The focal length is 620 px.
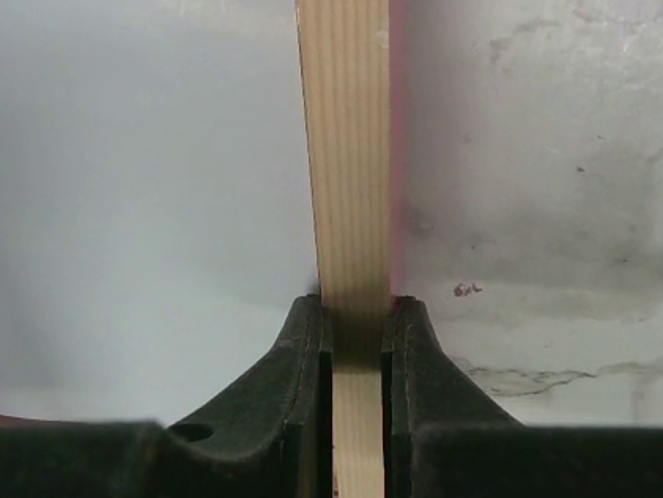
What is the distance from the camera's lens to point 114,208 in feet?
0.548

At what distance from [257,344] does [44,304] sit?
0.066m

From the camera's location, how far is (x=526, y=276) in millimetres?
155

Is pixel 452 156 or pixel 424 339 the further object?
pixel 452 156

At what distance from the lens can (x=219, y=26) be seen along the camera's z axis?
131 millimetres

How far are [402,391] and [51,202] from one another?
121 mm

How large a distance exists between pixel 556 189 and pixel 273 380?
0.082 metres

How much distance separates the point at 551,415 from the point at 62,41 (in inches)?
6.51

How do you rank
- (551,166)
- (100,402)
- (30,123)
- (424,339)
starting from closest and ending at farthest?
(424,339) < (551,166) < (30,123) < (100,402)

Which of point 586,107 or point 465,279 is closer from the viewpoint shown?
point 586,107

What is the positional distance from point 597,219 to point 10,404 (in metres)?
0.209

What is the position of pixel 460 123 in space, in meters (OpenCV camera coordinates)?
(0.029, -0.028, 0.134)

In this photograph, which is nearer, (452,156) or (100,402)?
(452,156)

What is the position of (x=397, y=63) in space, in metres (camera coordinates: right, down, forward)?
(0.013, -0.036, 0.118)

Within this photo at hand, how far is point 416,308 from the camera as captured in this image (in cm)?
13.4

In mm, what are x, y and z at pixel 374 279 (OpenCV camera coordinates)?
(9, 6, 129)

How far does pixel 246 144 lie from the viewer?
0.148 metres

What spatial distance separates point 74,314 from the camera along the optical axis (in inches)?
7.72

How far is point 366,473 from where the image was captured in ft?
0.516

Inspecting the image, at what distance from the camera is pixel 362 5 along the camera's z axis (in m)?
0.102

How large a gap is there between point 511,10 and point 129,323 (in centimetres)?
14.1

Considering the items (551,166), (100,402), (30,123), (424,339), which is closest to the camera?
(424,339)

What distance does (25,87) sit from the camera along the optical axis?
15.0 cm
